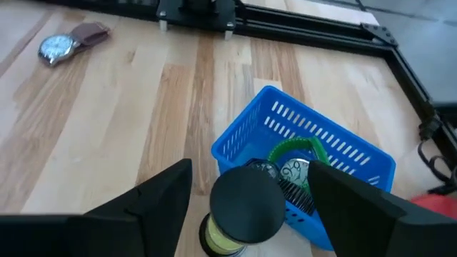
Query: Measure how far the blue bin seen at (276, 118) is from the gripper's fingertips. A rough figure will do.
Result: 0.18 metres.
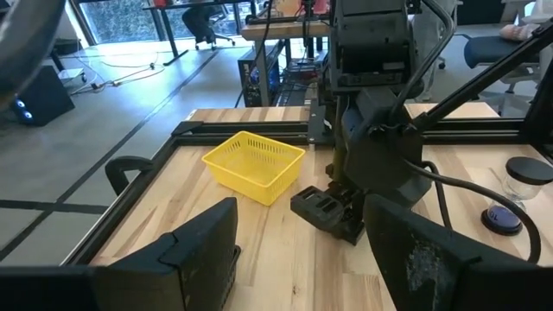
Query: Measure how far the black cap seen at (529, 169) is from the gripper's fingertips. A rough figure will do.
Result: 0.36 metres.
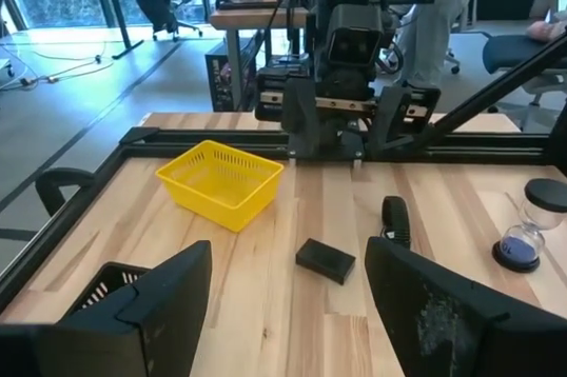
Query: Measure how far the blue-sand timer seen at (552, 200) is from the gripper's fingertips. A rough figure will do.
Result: 0.35 metres.
